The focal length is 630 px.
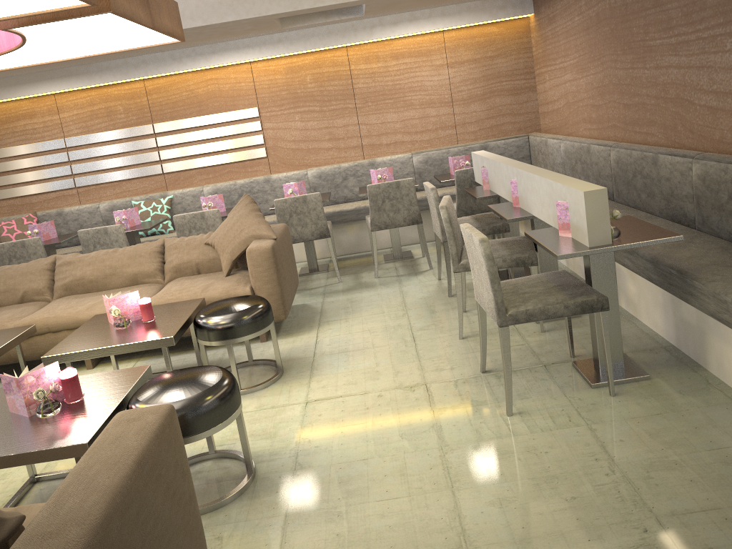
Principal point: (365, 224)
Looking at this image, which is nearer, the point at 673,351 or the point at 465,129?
the point at 673,351

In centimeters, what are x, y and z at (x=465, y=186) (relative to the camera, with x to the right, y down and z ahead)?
(79, -30, 503)

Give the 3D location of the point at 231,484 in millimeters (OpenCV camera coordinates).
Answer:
(-526, 1013, 2466)

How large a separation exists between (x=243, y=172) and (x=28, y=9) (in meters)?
4.07

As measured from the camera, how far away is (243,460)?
8.55 feet

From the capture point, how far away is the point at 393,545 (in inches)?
77.9

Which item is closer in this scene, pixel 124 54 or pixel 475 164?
pixel 475 164

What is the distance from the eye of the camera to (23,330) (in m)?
3.64

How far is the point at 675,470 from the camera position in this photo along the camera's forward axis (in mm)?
2122

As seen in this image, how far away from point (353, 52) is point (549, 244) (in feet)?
13.4

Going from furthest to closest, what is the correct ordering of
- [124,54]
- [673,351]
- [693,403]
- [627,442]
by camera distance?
[124,54], [673,351], [693,403], [627,442]

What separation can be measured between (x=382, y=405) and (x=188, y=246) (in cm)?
210

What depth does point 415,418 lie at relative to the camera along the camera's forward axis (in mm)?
2747

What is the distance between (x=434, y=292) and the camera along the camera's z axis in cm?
448

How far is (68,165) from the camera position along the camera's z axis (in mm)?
6404

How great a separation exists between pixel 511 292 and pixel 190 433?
143cm

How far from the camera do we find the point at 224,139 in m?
6.39

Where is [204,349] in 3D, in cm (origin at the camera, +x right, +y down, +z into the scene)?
(-88, 68, 343)

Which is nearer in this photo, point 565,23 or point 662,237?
point 662,237

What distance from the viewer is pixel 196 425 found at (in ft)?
7.39

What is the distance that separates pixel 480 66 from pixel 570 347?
12.8 ft

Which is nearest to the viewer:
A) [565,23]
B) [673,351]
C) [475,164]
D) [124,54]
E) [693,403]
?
[693,403]

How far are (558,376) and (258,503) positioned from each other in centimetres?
146
